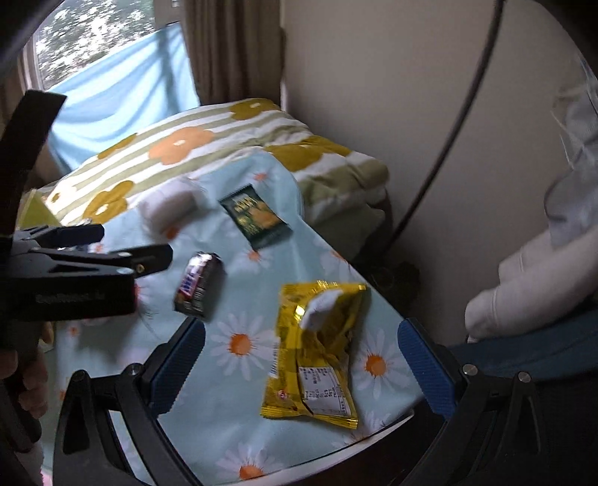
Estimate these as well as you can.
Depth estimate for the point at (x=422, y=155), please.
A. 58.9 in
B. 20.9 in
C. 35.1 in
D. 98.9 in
B
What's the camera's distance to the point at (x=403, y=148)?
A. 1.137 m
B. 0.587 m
B
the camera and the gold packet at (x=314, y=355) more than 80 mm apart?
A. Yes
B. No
A
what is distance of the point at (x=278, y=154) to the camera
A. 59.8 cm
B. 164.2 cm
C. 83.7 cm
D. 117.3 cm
A
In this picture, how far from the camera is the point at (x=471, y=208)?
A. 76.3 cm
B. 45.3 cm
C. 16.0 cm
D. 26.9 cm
B
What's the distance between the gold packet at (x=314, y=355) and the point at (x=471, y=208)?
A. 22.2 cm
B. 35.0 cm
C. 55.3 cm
C
